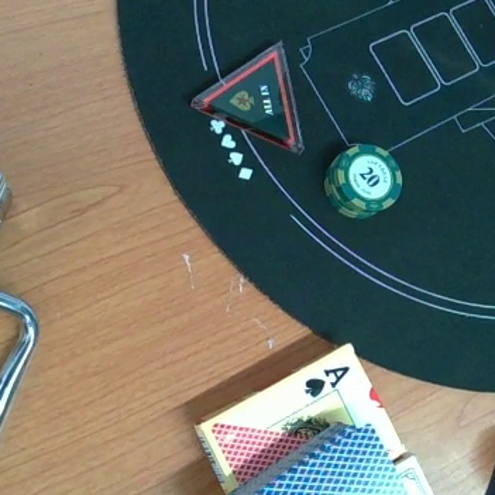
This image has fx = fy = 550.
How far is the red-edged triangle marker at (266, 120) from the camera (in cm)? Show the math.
True size ~ 5.5 cm
Edges: (234, 71), (286, 150)
Size in pixels = sqrt((286 - 234)**2 + (150 - 71)**2) = 95 px
Depth = focal length * true size / size in pixels = 550 * 5.5 / 95 = 31.8 cm
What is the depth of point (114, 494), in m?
0.275
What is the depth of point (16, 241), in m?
0.286
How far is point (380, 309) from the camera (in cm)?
32.2
